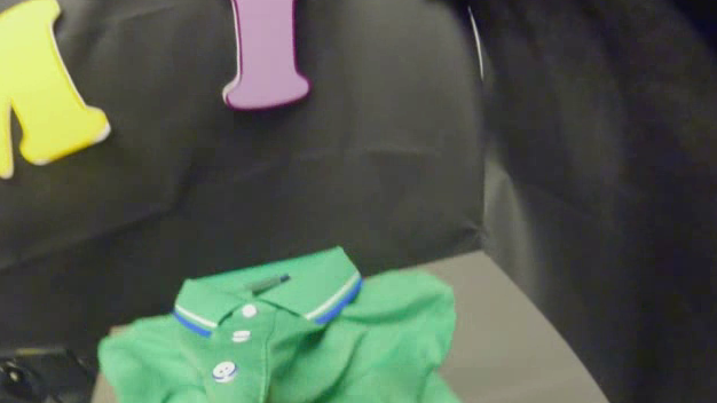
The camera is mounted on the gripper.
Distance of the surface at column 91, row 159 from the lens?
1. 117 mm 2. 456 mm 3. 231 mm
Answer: 2
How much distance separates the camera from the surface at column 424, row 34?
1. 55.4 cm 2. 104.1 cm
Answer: 1
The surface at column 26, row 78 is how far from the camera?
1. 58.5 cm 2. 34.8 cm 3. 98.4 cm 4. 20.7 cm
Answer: 2
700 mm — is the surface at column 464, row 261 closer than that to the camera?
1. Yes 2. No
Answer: 1
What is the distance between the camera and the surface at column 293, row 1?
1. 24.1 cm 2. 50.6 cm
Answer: 2
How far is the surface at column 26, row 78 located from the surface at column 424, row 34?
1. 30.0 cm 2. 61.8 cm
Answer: 2
